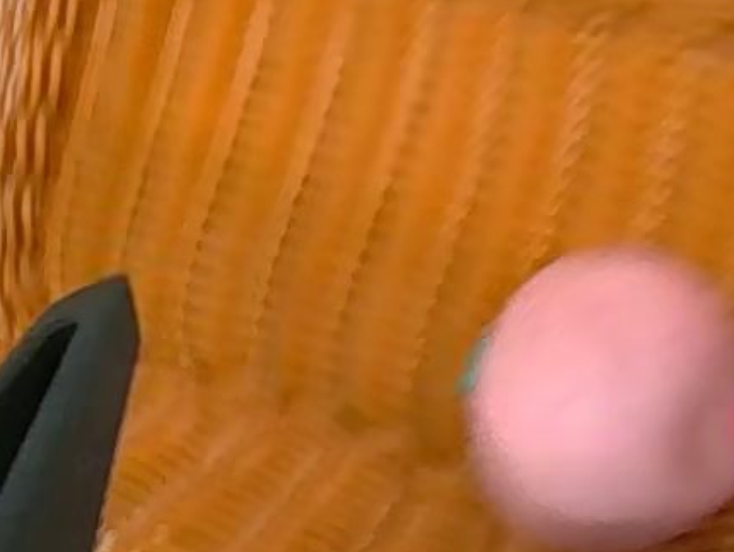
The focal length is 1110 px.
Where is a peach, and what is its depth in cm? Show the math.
Pixel: (613, 397)
Edges: (589, 253), (639, 549)
Apparent span = √((639 - 589)² + (549 - 253)²) = 300 px
Real span ≈ 6.9 cm
Depth = focal length × real span / apparent span = 1110 × 6.9 / 300 = 25.5 cm
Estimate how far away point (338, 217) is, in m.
0.33
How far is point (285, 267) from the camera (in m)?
0.33
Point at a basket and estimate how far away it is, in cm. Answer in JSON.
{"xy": [265, 163], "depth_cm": 33.3}
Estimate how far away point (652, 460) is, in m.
0.24
